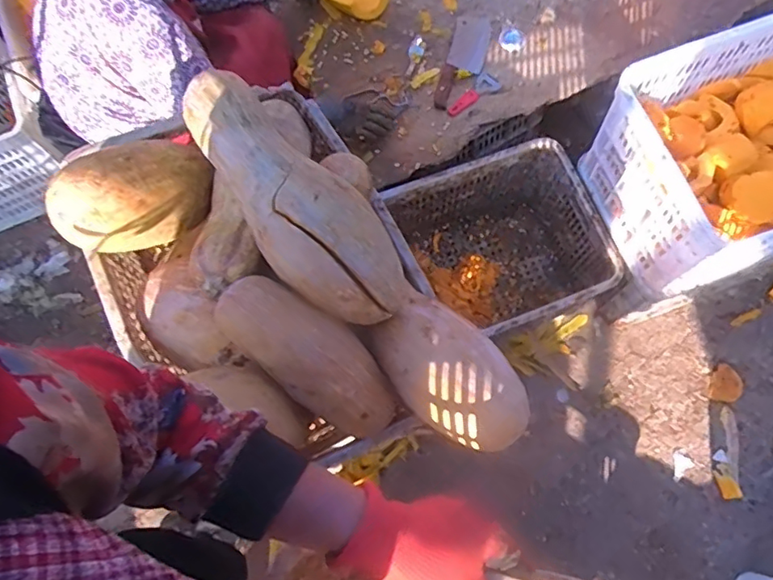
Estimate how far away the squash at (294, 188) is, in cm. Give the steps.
Edge pixels: (194, 77), (386, 318)
Actual span ≈ 37.1 cm
Span in pixels = sqrt((386 - 194)^2 + (318 - 77)^2) = 308 px
Focal length ≈ 550 px
Distance = focal length * actual span / span in pixels = 550 * 37.1 / 308 = 66.2 cm
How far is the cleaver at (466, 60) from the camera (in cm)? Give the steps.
Edge pixels: (473, 15), (444, 110)
Actual span ≈ 22.4 cm
Span in pixels = sqrt((473 - 444)^2 + (110 - 15)^2) = 99 px
Distance = focal length * actual span / span in pixels = 550 * 22.4 / 99 = 124.4 cm
